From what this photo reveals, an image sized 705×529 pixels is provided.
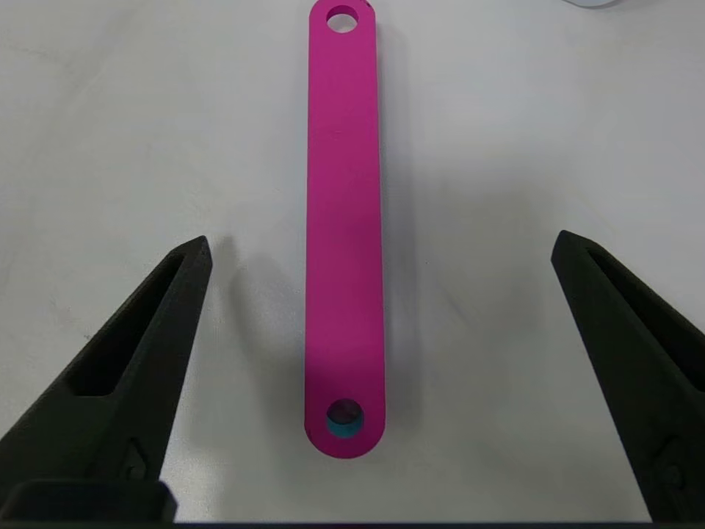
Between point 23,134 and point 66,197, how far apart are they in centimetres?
2.6

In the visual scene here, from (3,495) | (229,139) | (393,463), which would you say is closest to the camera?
(3,495)

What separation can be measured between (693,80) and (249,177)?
148 millimetres

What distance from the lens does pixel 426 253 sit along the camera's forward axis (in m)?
0.141

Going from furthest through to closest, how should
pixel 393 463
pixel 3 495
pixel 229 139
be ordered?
1. pixel 229 139
2. pixel 393 463
3. pixel 3 495

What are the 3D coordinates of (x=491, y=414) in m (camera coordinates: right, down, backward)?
(0.038, 0.041, -0.130)

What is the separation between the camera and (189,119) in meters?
0.150

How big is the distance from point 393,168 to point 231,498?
0.104m

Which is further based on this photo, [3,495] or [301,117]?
[301,117]

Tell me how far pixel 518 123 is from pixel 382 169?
1.83 inches

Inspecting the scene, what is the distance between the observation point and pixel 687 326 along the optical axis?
0.091 meters

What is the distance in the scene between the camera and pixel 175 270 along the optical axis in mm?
113

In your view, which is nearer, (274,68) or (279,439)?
(279,439)

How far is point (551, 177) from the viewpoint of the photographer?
0.486 feet

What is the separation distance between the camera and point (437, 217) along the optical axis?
144 mm

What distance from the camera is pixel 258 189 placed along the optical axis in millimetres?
145

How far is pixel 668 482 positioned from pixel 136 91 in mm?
170

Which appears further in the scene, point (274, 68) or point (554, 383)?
point (274, 68)

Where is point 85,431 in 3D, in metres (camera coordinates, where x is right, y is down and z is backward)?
(-0.041, 0.026, -0.072)

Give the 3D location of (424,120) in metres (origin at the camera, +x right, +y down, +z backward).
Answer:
(0.023, -0.045, -0.152)

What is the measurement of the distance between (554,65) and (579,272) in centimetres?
8.1

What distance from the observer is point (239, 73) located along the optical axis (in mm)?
154

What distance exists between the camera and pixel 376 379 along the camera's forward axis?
11.8 cm
